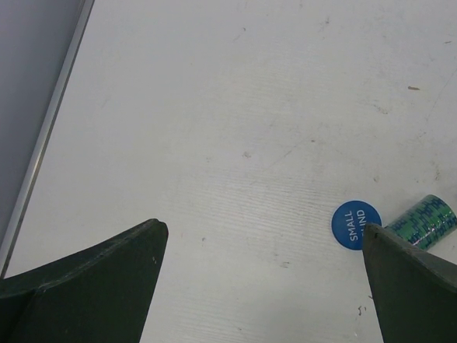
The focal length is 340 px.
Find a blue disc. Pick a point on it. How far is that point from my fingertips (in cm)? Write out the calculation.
Where the fingertips would meet: at (262, 229), depth ≈ 14.9 cm
Blue disc: at (354, 214), depth ≈ 33.5 cm
Forward = object depth - fingertip depth = 33.5 - 14.9 = 18.6 cm
Right of the fingertips ≈ 8.6 cm
Down from the fingertips ≈ 0.6 cm
Total distance = √(forward² + right² + down²) = √(18.6² + 8.6² + 0.6²) = 20.5 cm
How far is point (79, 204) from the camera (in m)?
0.360
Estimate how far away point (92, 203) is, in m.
0.359
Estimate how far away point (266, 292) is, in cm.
32.8
